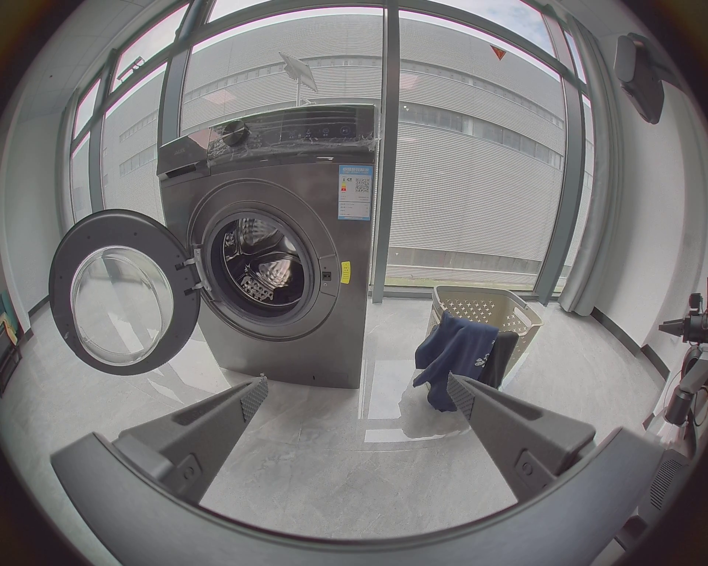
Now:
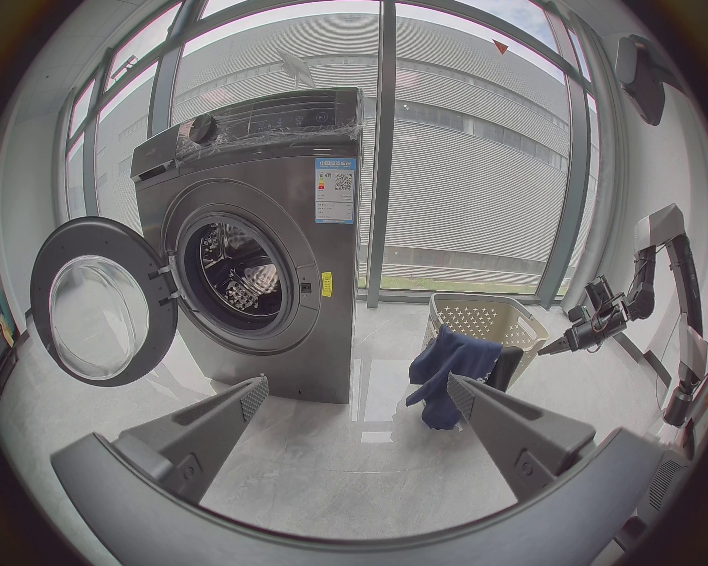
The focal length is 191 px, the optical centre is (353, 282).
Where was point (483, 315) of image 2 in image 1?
[481, 306]
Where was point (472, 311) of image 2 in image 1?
[471, 302]
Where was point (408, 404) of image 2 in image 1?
[415, 385]
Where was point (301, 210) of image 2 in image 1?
[325, 208]
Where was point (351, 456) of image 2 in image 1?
[363, 436]
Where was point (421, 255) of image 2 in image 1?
[423, 253]
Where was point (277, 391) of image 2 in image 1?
[290, 378]
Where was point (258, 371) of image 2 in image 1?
[275, 358]
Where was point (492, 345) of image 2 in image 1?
[489, 328]
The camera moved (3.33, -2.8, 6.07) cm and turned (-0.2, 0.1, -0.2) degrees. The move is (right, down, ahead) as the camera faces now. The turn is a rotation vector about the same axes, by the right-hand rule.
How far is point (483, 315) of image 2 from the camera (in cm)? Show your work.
Same point in image 1: (481, 306)
Lens distortion: too large to triangulate
Depth by eye ≈ 65.0 cm
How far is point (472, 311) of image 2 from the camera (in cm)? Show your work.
Same point in image 1: (471, 302)
Lens distortion: too large to triangulate
Depth by eye ≈ 64.7 cm
